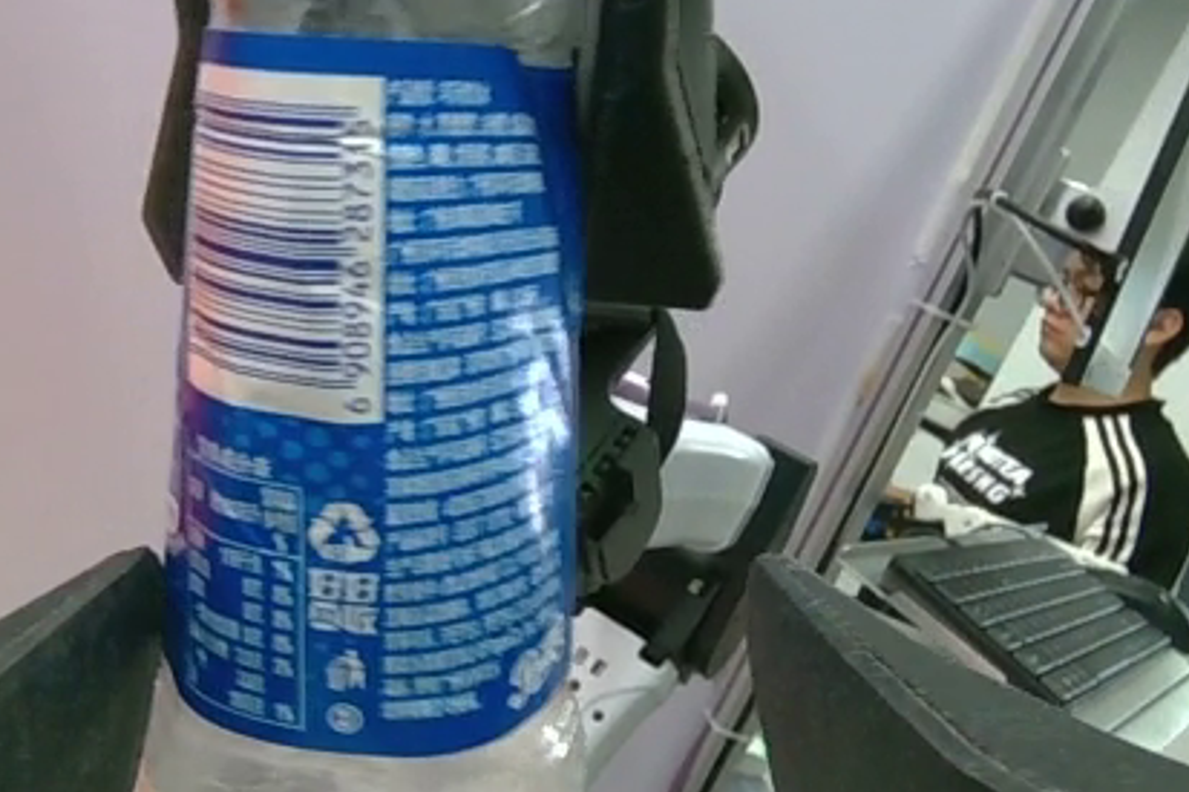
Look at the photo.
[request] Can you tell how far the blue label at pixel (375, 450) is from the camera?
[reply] Approximately 111 millimetres.
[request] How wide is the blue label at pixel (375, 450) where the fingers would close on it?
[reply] roughly 41 millimetres
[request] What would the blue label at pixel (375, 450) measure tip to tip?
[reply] It's 70 millimetres long.
